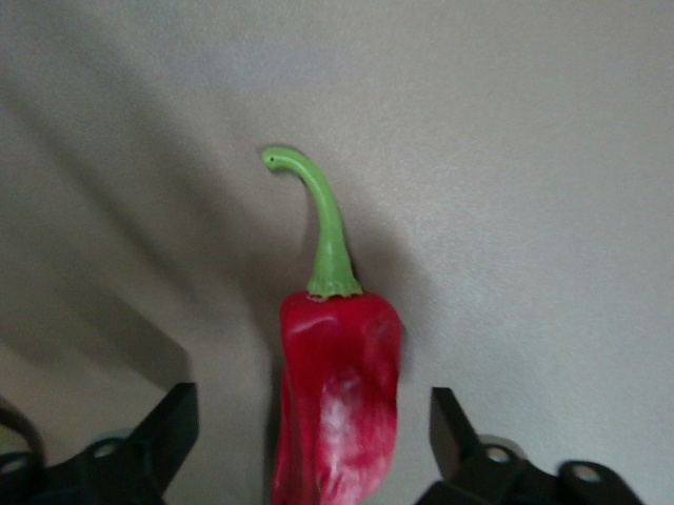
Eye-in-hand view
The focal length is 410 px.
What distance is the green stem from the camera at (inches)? 4.9 inches
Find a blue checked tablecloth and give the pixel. no blue checked tablecloth in view
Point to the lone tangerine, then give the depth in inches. no lone tangerine visible
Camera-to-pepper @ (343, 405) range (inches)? 4.7 inches
